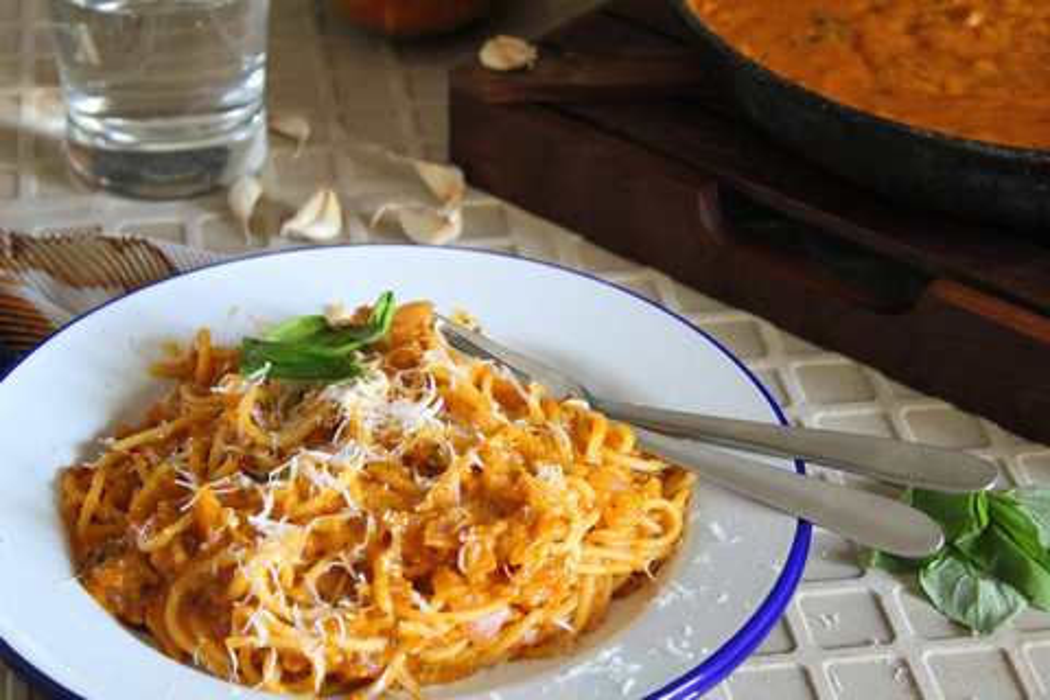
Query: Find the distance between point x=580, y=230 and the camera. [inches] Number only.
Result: 40.2
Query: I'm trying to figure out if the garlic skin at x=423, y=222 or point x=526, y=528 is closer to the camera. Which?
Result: point x=526, y=528
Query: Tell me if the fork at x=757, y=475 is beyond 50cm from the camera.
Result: Yes
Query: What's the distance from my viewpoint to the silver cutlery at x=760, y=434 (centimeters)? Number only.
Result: 82.6
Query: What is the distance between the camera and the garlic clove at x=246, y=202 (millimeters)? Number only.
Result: 1006
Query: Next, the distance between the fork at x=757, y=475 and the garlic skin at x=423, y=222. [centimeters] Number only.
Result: 24.4
